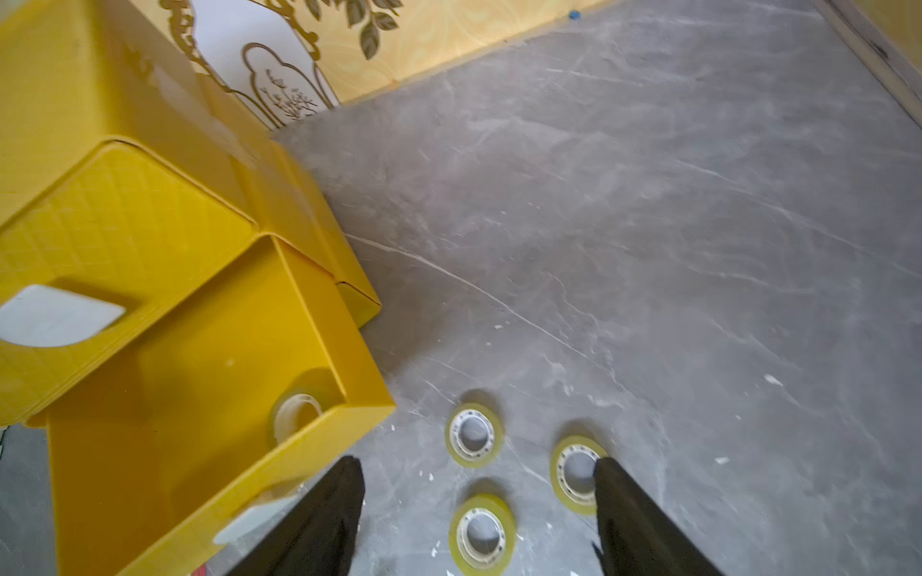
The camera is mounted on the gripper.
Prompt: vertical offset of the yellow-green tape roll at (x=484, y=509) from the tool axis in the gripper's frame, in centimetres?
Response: It's 15.6 cm down.

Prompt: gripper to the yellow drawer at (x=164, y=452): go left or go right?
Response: My answer: left.

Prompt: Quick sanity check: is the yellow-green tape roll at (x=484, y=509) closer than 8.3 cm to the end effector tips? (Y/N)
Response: N

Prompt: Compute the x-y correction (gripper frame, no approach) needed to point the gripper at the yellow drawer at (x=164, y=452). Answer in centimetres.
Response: It's 23.4 cm left and 12.5 cm down.

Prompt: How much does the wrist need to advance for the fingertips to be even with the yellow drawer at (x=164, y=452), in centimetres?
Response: 10.4 cm or so.

